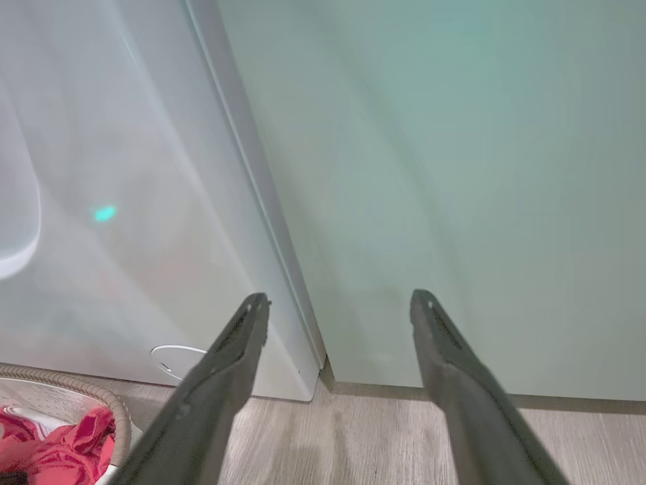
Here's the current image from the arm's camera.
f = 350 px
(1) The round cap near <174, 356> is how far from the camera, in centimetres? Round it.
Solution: 37 centimetres.
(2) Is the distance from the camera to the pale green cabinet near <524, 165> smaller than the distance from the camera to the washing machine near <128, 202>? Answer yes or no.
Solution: Yes.
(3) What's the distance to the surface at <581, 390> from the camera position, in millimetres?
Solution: 287 millimetres.
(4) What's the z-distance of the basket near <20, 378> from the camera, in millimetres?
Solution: 353 millimetres.
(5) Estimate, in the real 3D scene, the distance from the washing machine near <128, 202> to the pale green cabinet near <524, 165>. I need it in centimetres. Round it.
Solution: 21 centimetres.
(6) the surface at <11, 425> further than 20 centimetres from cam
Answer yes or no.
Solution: Yes.
